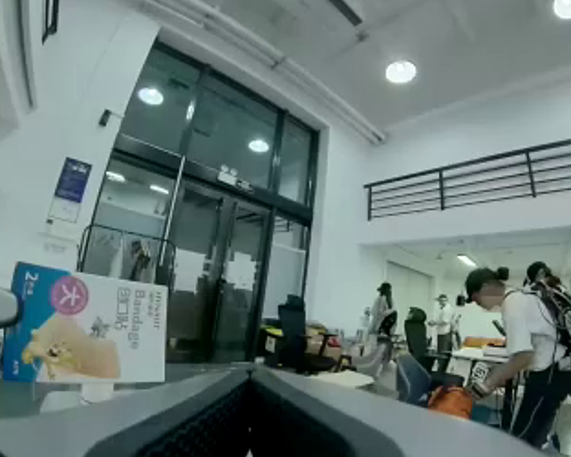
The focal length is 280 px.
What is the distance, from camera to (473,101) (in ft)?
14.180

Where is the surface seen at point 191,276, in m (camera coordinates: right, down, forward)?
(-1.194, 0.617, 3.365)

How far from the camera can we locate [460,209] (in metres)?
4.093

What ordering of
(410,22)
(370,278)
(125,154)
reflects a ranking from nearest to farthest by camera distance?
(125,154) < (410,22) < (370,278)

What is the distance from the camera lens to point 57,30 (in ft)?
7.190

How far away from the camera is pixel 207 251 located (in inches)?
140.21

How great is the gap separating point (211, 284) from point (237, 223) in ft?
3.066

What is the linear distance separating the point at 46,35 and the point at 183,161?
7.341ft

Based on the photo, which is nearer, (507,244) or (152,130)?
(152,130)

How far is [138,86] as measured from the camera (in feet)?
10.356

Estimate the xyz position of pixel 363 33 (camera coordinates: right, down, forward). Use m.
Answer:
(1.385, -3.322, 4.210)

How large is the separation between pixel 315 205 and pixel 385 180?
154.3 centimetres

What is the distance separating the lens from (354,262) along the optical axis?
5.112 meters

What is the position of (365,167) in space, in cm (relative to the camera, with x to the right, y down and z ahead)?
(166.2, -127.4, 569.4)

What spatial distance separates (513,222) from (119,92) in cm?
539.6

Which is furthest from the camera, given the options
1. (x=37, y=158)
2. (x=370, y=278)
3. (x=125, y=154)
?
(x=370, y=278)

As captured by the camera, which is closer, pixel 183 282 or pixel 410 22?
pixel 183 282

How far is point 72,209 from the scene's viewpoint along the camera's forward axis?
229.1 cm

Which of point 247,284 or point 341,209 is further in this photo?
point 341,209

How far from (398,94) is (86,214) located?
5.717 metres

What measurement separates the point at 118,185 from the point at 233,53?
2.643 metres

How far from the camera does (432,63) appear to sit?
14.640 ft

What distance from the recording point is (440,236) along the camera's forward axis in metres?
4.210
